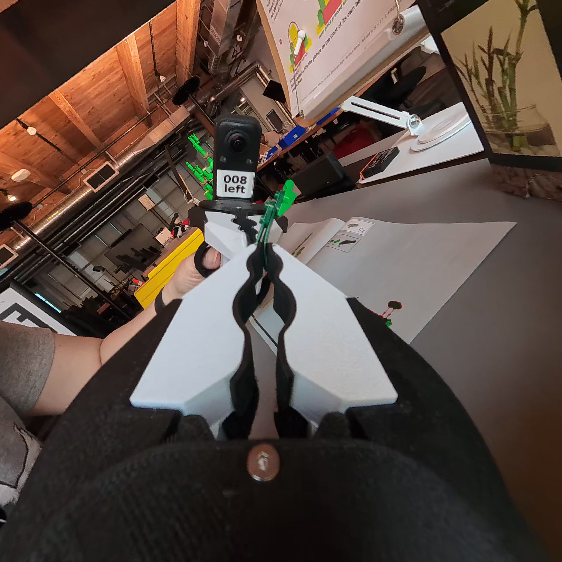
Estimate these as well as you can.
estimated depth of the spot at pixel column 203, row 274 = 24.5 cm
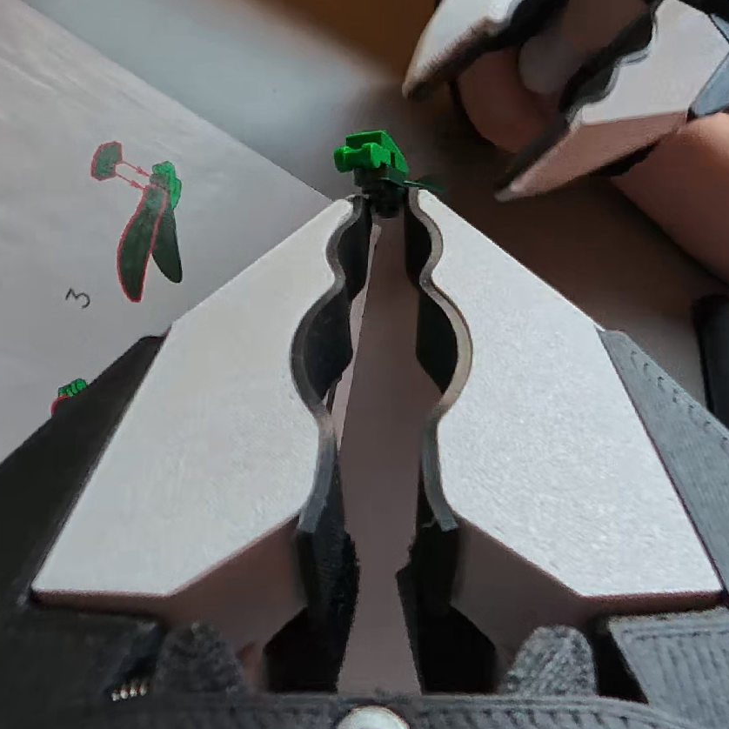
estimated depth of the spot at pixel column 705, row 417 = 8.3 cm
